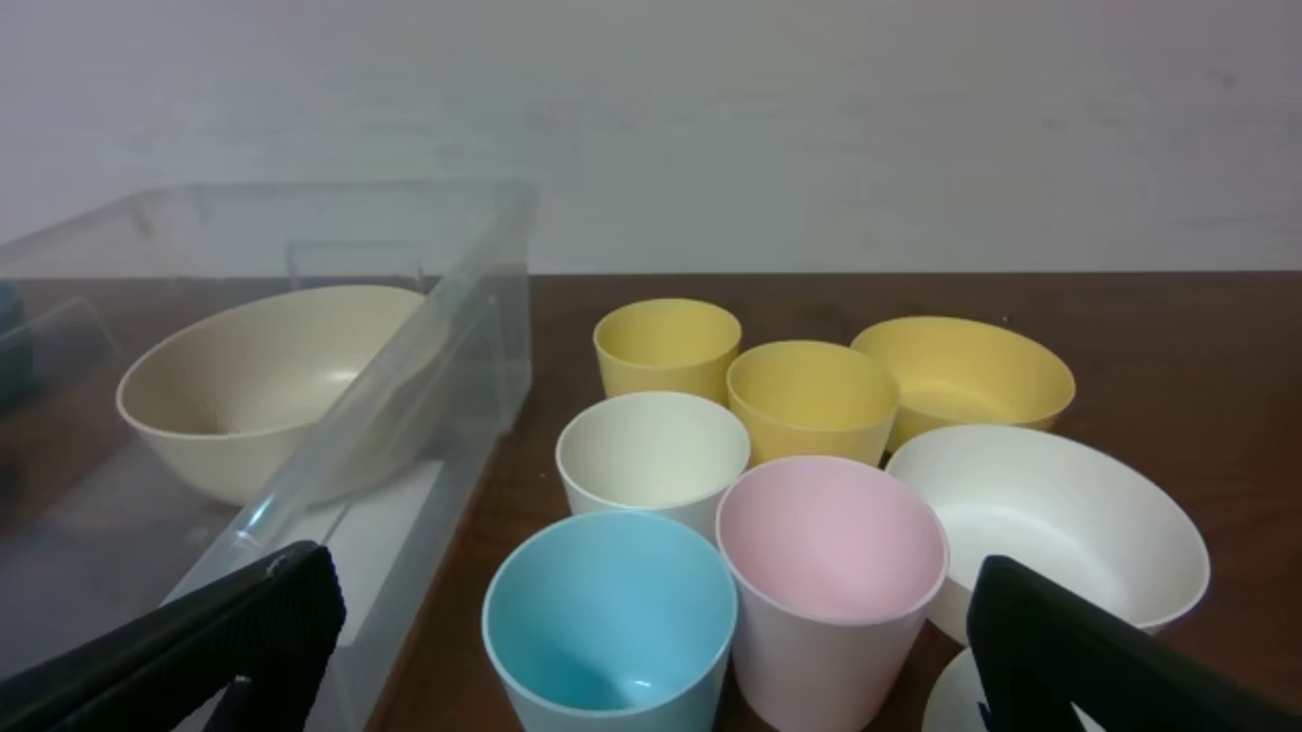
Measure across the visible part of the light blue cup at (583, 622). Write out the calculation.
Real size: about 7.5 cm
Edges: (483, 622), (735, 622)
Size in pixels = 735 - 483 = 252 px
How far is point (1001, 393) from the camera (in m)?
0.407
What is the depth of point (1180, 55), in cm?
49.9
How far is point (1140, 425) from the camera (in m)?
0.396
